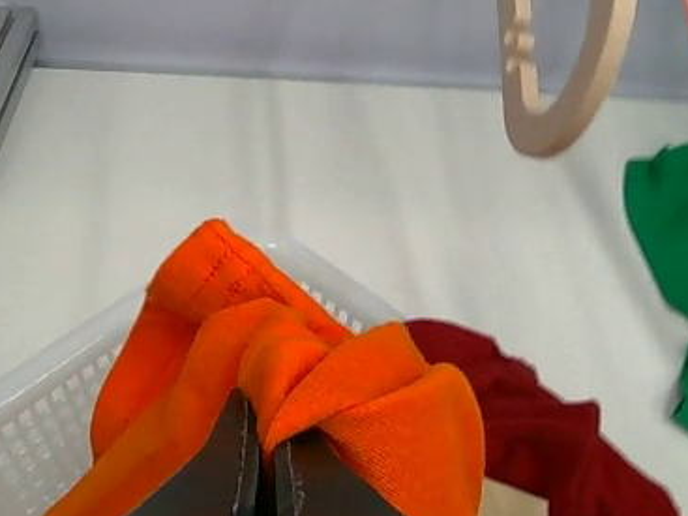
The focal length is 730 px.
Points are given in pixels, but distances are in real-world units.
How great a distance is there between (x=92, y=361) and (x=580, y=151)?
53.8cm

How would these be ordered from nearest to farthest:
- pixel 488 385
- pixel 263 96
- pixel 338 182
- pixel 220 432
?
1. pixel 220 432
2. pixel 488 385
3. pixel 338 182
4. pixel 263 96

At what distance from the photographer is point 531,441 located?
0.362m

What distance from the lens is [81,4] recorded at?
0.714 m

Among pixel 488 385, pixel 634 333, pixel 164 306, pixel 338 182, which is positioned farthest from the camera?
pixel 338 182

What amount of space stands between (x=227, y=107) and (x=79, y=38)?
0.575 feet

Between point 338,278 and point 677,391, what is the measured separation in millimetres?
289

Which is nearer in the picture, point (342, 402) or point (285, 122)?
point (342, 402)

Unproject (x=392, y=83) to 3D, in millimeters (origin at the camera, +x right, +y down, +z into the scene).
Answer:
(49, -180, 786)

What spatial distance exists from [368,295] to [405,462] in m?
0.318

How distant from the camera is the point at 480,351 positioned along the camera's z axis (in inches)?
15.89

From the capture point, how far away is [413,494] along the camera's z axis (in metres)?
0.118

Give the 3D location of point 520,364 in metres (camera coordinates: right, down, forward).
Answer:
(0.095, 0.058, 0.401)

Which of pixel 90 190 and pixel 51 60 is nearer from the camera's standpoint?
pixel 90 190

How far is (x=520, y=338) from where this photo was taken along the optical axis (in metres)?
0.569

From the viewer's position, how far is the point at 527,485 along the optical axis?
351 millimetres

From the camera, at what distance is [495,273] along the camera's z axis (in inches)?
24.16

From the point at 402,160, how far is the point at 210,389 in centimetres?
57.4

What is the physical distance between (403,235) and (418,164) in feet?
0.317

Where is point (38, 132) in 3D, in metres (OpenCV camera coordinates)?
(-0.279, -0.115, 0.656)

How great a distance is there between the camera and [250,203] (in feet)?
2.066

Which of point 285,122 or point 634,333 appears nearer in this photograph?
point 634,333

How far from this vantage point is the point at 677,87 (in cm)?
84.3
